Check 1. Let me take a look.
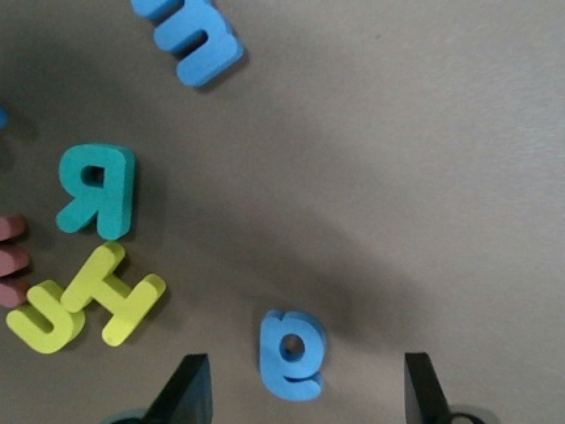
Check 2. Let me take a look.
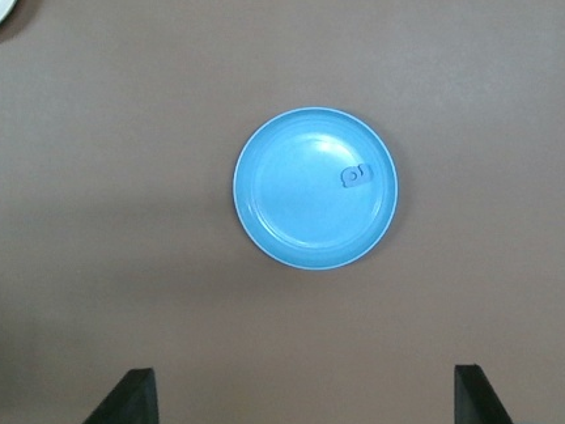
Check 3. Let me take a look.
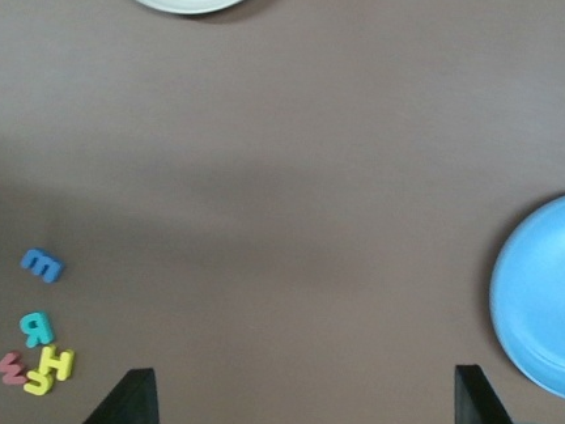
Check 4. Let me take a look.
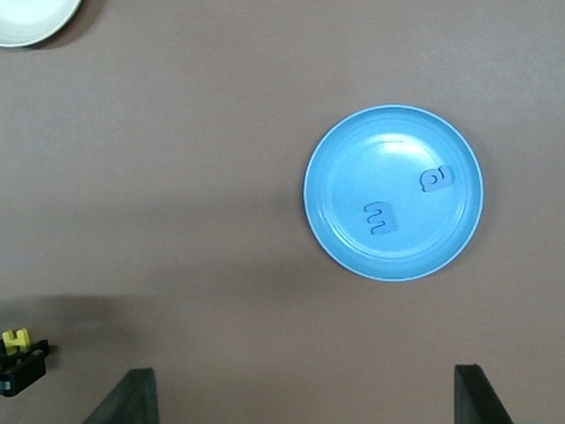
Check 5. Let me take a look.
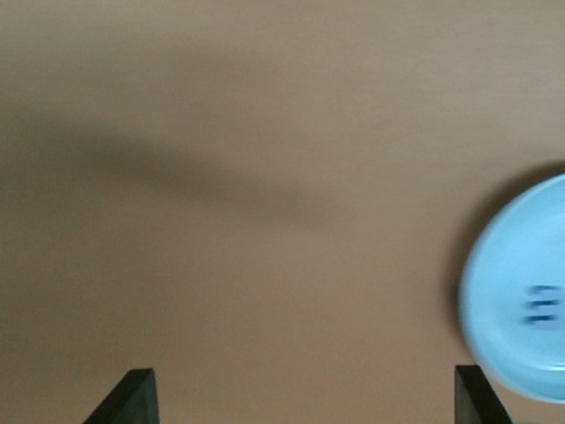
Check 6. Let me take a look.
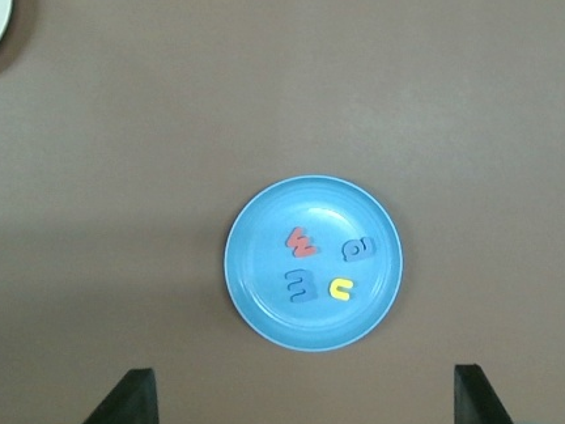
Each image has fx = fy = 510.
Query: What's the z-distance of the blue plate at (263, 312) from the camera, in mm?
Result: 584
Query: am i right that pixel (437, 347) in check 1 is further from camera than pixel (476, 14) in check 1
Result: Yes.
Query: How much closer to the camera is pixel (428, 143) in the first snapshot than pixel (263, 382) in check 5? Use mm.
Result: 262
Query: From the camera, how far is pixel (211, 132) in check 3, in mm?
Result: 501
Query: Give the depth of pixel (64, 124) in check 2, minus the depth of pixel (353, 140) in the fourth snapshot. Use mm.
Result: 97
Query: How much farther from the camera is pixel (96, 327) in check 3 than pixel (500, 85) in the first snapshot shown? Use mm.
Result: 390
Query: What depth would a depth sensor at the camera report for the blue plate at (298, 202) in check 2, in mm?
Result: 629
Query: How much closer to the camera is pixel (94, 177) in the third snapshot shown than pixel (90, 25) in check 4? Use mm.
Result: 88
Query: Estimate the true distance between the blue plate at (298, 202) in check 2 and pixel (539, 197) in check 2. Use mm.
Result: 299
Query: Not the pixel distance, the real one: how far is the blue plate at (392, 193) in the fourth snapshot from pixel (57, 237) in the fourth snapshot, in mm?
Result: 423
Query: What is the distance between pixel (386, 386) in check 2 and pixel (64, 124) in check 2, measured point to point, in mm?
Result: 529
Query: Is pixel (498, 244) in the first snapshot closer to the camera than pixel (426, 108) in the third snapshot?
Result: Yes.
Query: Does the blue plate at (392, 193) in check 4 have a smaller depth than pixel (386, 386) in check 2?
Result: Yes.
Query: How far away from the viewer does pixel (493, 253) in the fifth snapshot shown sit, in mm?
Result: 372
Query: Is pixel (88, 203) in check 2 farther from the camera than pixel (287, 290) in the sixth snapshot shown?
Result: Yes.
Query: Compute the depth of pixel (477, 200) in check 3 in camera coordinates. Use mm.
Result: 460
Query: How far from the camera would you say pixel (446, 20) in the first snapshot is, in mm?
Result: 161
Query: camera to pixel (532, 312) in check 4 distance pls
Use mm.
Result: 560
